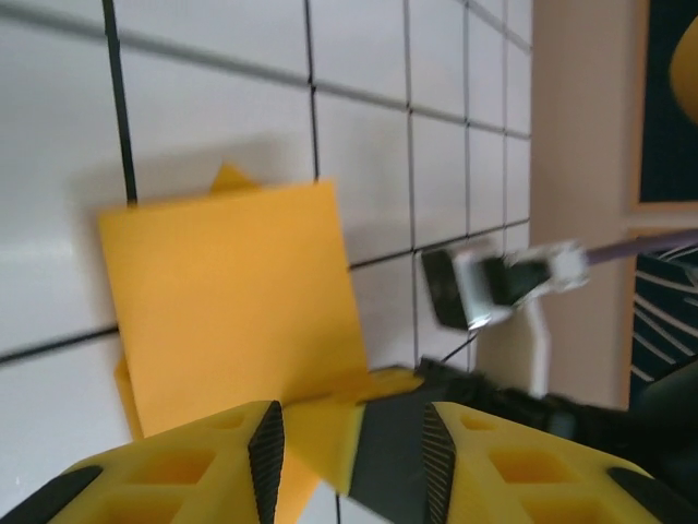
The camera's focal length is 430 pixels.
Find which of point (676,98) and point (312,166) lies farther from the camera. Format: JSON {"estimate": "point (676,98)"}
is point (482,37) behind point (567,69) depth-wise
Format: JSON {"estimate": false}
Which is more close to camera, point (91,60) or point (661,152)? Format: JSON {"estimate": "point (91,60)"}
depth from camera for point (193,212)
(Unit: meters) Format: JSON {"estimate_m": 0.168}
Any idea how far point (567,69) is from point (676,98) (meters)? Format: JSON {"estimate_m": 0.129}
Between point (312,166) and point (91,60), how far is it (meters)? Format: JSON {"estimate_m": 0.110}
